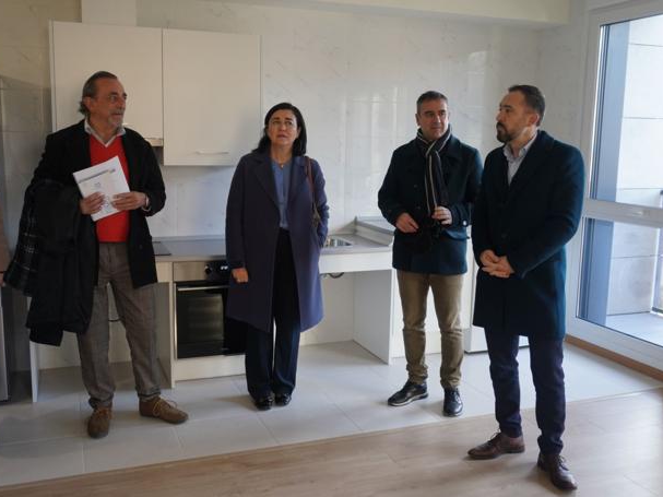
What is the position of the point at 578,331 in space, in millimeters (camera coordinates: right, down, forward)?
(1695, 570, 4704)

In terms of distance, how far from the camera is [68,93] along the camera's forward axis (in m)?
3.48

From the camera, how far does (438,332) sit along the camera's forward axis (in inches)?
174

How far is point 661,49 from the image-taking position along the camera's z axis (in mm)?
4095

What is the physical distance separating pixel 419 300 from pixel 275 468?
1109 mm

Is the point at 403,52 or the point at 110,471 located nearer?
the point at 110,471

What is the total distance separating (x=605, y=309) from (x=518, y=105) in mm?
2413

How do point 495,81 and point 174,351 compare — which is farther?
point 495,81

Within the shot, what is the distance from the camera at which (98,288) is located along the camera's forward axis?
3.08 metres

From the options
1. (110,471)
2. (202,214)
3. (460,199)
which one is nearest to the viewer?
(110,471)

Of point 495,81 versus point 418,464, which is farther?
point 495,81

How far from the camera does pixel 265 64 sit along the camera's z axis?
4205 mm

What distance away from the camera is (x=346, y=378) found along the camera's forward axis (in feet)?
12.9

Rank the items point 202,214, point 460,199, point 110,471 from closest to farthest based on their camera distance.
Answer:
point 110,471, point 460,199, point 202,214

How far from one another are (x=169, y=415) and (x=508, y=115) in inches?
80.3

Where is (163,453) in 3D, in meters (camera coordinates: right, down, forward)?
(-0.72, 0.88, 2.95)

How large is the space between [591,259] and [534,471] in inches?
87.0

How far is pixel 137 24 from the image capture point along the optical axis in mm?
3847

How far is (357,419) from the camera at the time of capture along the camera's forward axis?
3.34 metres

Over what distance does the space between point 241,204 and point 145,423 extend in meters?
1.13

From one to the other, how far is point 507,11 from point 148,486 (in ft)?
11.6

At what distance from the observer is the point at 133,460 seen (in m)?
2.88

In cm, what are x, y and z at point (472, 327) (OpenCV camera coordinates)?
(90, 50, 436)
